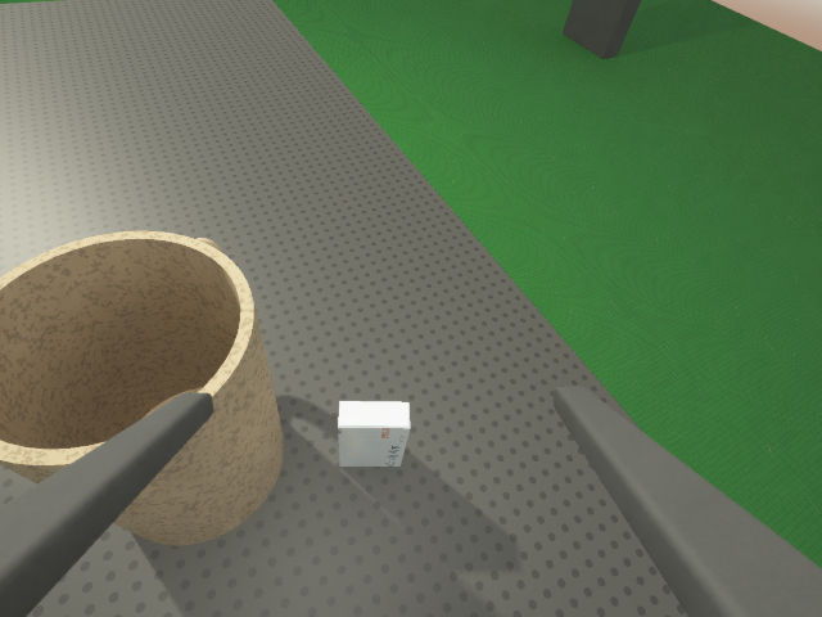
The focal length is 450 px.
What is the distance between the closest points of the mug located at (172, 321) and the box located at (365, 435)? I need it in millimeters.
28 mm
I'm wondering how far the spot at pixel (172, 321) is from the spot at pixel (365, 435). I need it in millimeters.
103 mm
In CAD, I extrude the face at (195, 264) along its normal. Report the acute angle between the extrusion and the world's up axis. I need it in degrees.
90 degrees
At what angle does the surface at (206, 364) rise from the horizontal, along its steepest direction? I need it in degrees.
88 degrees
